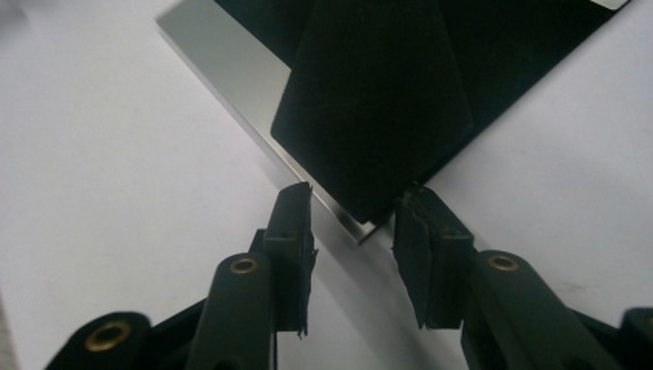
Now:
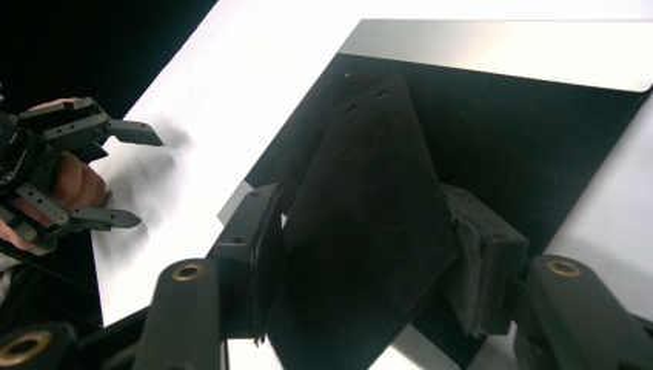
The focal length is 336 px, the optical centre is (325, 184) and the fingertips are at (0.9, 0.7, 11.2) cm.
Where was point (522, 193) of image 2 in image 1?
[500, 64]
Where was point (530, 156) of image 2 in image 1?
[515, 37]
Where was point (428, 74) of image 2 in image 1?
out of view
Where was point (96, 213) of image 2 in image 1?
out of view
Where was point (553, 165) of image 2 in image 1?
[531, 48]
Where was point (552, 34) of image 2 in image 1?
out of view
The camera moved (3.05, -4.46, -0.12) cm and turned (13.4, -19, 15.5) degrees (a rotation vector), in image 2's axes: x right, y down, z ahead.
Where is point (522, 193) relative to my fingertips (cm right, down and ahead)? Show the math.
Same point in image 1: (500, 64)
Lens distortion: small
With the camera's turn undone = (500, 64) rotated by (-13.4, 19, -15.5) degrees = (614, 64)
Disparity in y = 64 - 193 = -129 px
Pixels from centre = 64 - 184 = -120 px
Depth = (focal length × move down - pixels from centre × move ahead) / disparity = (336 × (-4.46) - (-120) × (-0.12)) / (-129) = (-1498.56 - 14.4) / (-129) = -1512.96 / (-129) = 11.7 cm
Right of the camera = (x - centre x) × depth / focal length = (522 - 325) × 11.7 / 336 = 6.9 cm
Down from the camera = (y - centre y) × depth / focal length = (193 - 184) × 11.7 / 336 = 0.3 cm
Offset = (right, down, depth) - fingertips = (6.9, 0.3, 11.7) - (0.9, 0.7, 11.2) = (6.0, -0.4, 0.5) cm
If I closed now, would that point be between the fingertips? no
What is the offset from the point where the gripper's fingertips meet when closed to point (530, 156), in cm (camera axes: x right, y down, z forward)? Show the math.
Same point in image 1: (515, 37)
Lens distortion: small
With the camera's turn undone = (515, 37) rotated by (-13.4, 19, -15.5) degrees = (620, 31)
Disparity in y = 31 - 156 = -125 px
Pixels from centre = 31 - 184 = -153 px
Depth = (focal length × move down - pixels from centre × move ahead) / disparity = (336 × (-4.46) - (-153) × (-0.12)) / (-125) = (-1498.56 - 18.36) / (-125) = -1516.92 / (-125) = 12.1 cm
Right of the camera = (x - centre x) × depth / focal length = (530 - 325) × 12.1 / 336 = 7.4 cm
Down from the camera = (y - centre y) × depth / focal length = (156 - 184) × 12.1 / 336 = -1.0 cm
Offset = (right, down, depth) - fingertips = (7.4, -1.0, 12.1) - (0.9, 0.7, 11.2) = (6.5, -1.7, 0.9) cm
If I closed now, would that point be between the fingertips? no
